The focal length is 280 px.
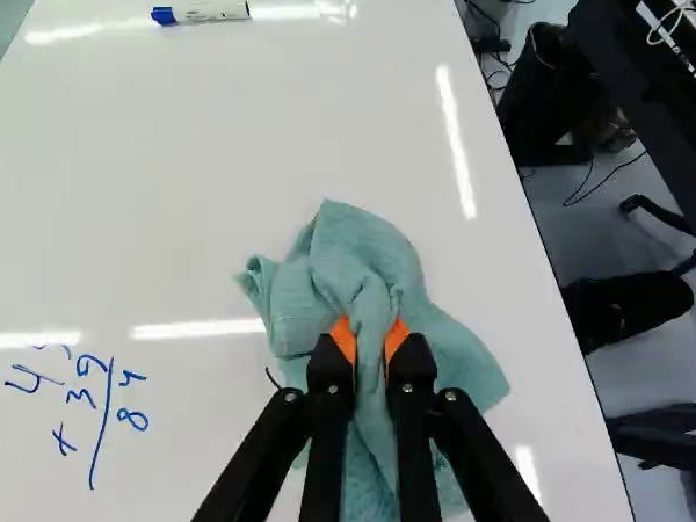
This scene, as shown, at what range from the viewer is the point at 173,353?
22.2cm

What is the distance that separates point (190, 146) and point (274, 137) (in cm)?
8.4

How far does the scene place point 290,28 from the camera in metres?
0.369

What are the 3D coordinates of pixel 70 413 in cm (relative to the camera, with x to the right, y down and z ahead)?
(-20.7, 11.4, 20.8)

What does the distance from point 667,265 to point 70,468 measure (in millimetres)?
1746

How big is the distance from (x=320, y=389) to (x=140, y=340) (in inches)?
7.27

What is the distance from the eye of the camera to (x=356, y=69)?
1.110 ft

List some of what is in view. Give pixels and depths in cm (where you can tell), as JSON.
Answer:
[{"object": "blue handwriting", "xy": [106, 407], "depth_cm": 20.9}, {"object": "table", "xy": [160, 209], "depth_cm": 27.3}, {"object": "green towel", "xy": [355, 252]}]

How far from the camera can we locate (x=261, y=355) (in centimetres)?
21.8

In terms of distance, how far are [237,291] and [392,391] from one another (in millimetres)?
166

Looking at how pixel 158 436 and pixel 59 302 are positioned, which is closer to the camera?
pixel 158 436

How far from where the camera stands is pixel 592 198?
115.9 cm

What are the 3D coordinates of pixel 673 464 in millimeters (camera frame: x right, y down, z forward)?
(797, 498, 558)

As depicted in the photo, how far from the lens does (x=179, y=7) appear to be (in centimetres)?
37.4

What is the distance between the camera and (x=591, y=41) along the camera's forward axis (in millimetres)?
597

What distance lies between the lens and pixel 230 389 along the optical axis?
21.0 cm

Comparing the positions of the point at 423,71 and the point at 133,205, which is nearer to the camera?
the point at 133,205

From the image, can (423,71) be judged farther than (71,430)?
Yes
